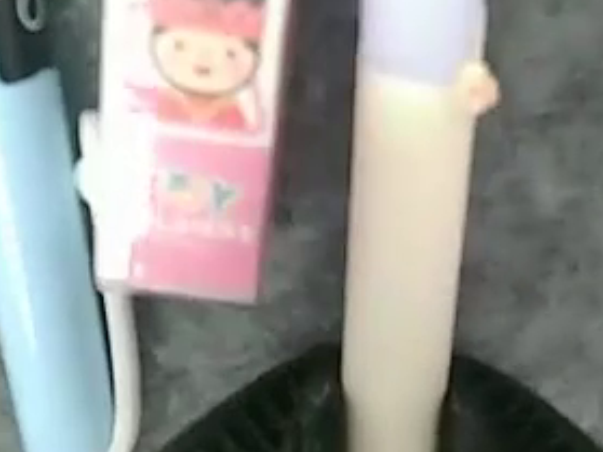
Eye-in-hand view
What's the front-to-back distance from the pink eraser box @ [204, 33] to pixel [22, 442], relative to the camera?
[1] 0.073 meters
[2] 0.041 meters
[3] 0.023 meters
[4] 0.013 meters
2
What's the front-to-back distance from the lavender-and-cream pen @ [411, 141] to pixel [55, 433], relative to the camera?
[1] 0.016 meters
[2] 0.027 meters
2
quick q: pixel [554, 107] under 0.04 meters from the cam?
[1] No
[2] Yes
1
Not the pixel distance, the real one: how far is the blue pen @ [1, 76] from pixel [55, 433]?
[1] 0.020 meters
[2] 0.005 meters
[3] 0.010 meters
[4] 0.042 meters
4
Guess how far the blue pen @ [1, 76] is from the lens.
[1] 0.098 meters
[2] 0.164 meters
1
